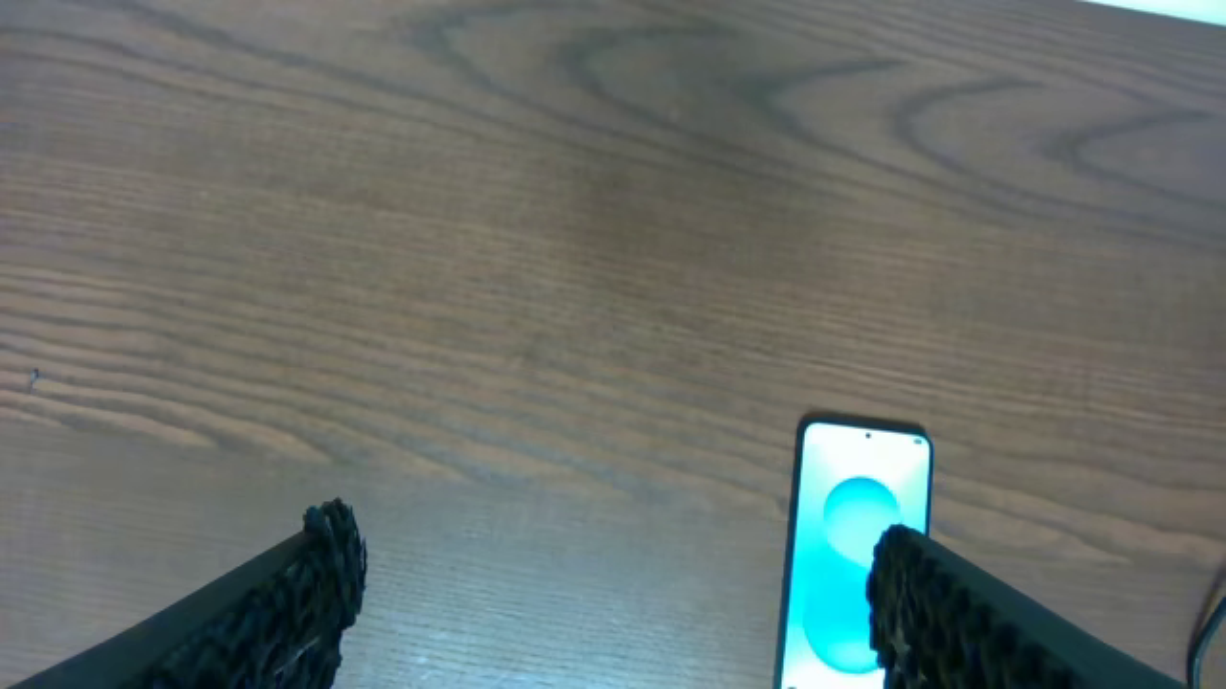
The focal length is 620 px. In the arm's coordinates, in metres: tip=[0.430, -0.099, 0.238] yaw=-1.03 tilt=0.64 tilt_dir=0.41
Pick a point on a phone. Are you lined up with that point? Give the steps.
Phone: at (862, 471)
Spot straight below the gripper: (570, 485)
Gap right in the image: about 0.160 m
Gap up in the image: about 0.009 m
Image right, in the arm's axes = (cos(yaw), sin(yaw)) = (cos(-1.03), sin(-1.03)) = (0.515, -0.857)
Image up, in the arm's axes = (-sin(yaw), cos(yaw)) = (0.857, 0.515)
Move = gap right * image right + gap up * image up = 0.160 * (0.515, -0.857) + 0.009 * (0.857, 0.515) = (0.090, -0.132) m
Target = tip + move = (0.430, -0.099) + (0.090, -0.132) = (0.520, -0.231) m
Length of the move = sqrt(0.090^2 + (-0.132)^2) = 0.160 m
Lined up (within 0.02 m)? 0.160 >= 0.02, so no
